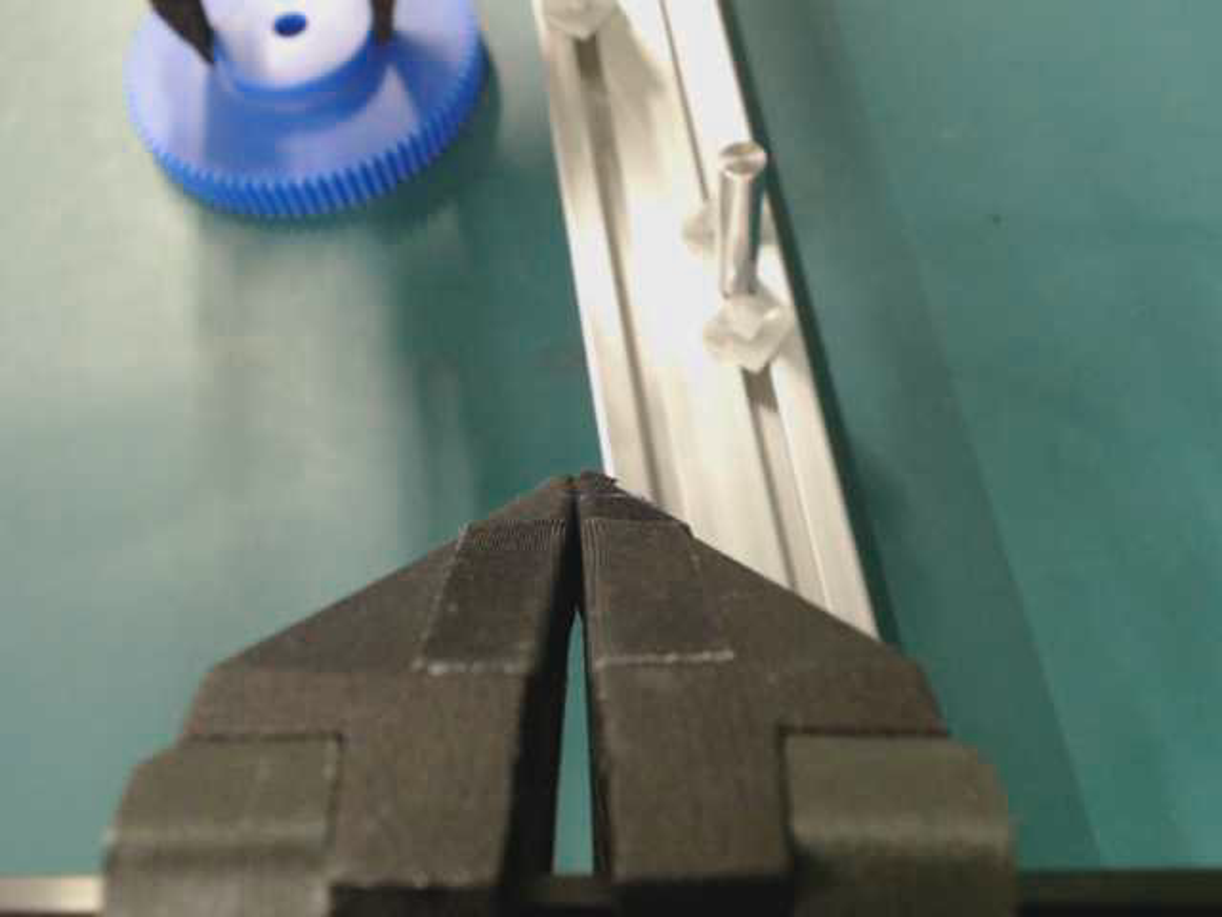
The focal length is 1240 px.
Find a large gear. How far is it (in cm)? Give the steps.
Position in the image: (306, 136)
Opposite edges: (128, 108), (472, 108)
Span in pixels = 472 - 128 = 344 px
Actual span ~ 11.6 cm
Distance = focal length * actual span / span in pixels = 1240 * 11.6 / 344 = 41.8 cm
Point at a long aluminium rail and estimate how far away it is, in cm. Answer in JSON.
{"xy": [631, 363], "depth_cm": 35.7}
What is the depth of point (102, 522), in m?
0.36
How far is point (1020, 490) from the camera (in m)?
0.34
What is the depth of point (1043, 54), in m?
0.41
